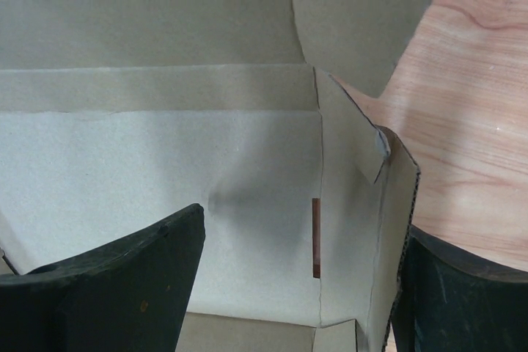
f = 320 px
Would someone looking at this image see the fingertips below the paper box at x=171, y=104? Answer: Yes
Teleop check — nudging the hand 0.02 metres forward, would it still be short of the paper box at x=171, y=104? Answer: Yes
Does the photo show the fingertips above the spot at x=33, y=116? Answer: No
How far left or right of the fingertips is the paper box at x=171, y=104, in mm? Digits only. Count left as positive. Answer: 58
